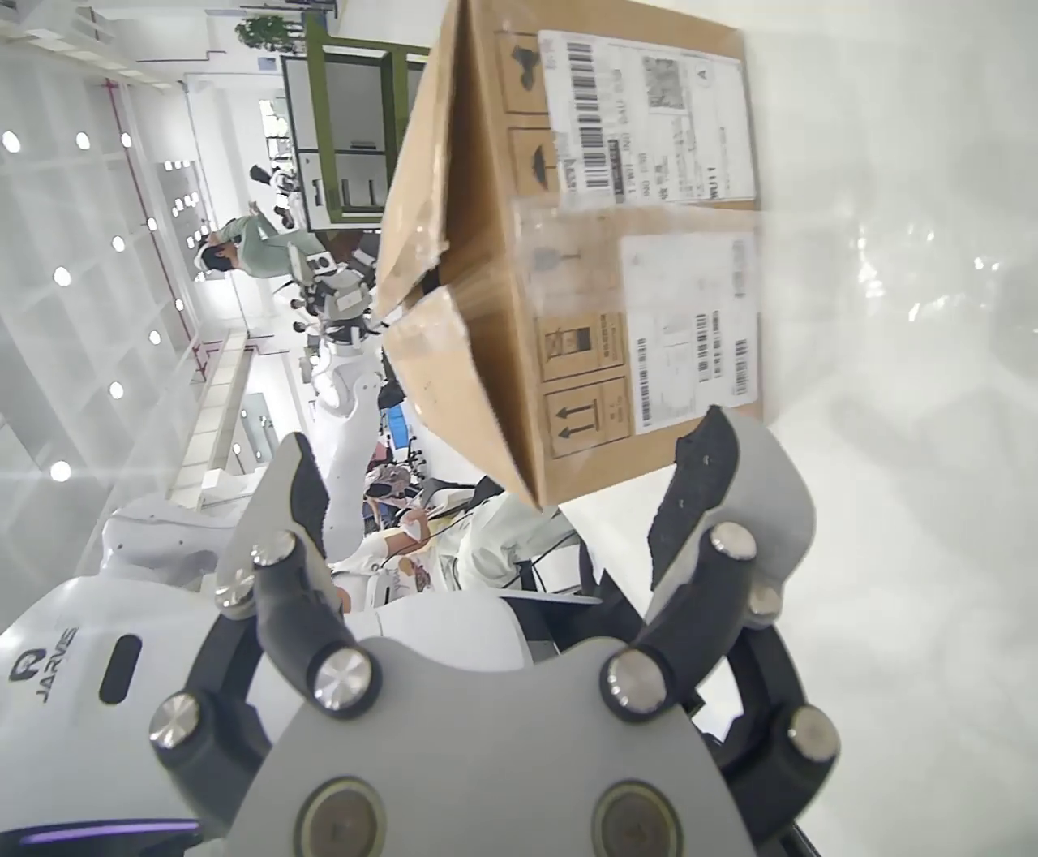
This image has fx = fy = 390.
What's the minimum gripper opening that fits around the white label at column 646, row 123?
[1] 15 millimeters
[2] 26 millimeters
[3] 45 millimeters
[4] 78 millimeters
[4]
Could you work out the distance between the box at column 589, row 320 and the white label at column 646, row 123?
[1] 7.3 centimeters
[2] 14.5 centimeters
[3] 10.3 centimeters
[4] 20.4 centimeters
[3]
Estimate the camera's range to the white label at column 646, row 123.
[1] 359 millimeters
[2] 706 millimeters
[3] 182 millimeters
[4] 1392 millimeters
[3]
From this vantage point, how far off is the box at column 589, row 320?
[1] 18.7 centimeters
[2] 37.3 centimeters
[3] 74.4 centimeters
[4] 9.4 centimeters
[1]
